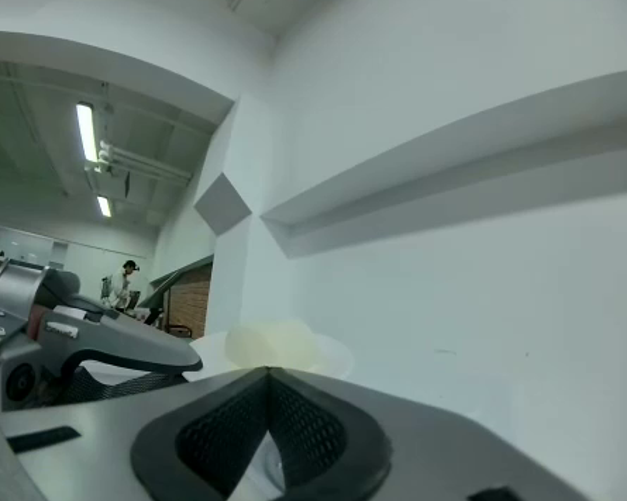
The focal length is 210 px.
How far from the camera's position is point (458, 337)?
431 mm

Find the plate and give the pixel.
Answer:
(326,359)

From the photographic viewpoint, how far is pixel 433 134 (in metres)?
0.421

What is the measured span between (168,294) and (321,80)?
1346 mm

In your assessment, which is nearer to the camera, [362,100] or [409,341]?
[409,341]

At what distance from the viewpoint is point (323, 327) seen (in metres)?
0.706

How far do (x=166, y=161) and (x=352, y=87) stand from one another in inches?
135.03

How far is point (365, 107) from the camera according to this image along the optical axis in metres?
0.564

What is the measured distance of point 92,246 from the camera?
133.77 inches

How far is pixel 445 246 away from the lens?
1.655ft

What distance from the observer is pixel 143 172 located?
8.243ft

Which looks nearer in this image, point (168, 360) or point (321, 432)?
point (321, 432)

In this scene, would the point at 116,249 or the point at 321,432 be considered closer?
the point at 321,432

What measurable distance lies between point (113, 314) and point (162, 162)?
387.0 cm

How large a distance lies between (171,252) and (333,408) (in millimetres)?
3336

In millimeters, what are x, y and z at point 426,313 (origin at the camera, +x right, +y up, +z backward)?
(283, -150, -497)

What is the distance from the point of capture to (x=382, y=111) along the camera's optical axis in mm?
517

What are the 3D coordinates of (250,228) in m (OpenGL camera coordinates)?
(-0.254, 0.091, -0.827)
